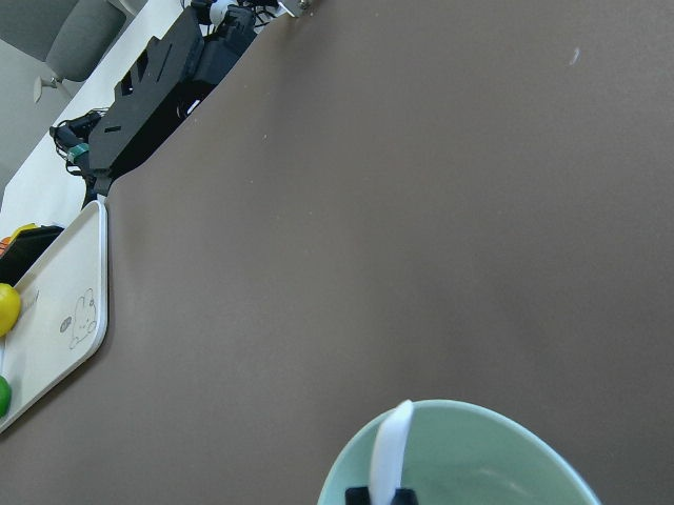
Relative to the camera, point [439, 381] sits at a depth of 0.27 m.
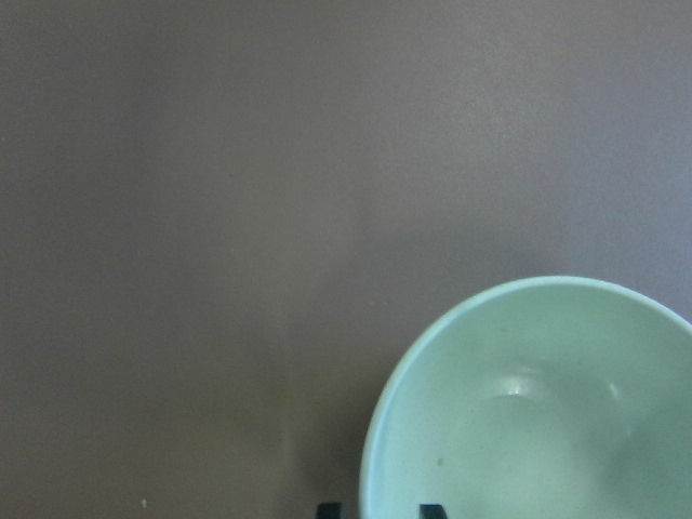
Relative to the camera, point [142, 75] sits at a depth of 0.22 m.
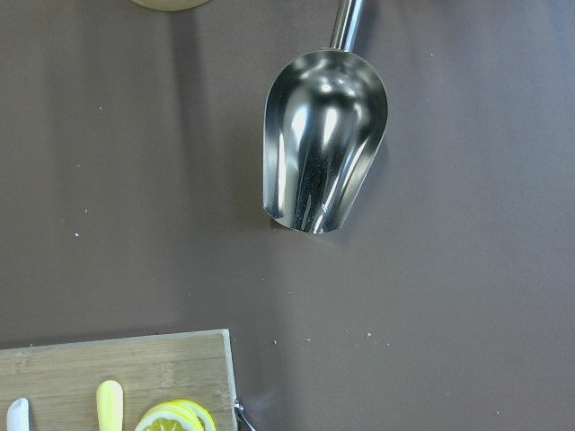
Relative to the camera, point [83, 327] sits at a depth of 0.38 m.
